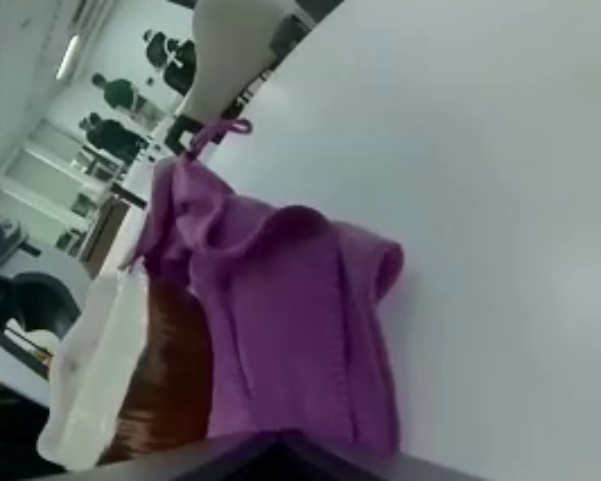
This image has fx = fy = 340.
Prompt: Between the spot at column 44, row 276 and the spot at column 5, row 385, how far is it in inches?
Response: About 3 inches.

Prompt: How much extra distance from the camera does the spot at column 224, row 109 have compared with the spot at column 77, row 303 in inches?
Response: About 31 inches.

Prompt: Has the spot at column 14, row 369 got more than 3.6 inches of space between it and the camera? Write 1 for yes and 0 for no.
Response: 1

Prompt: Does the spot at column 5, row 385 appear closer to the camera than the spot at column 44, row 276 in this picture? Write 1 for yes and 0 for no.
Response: 1

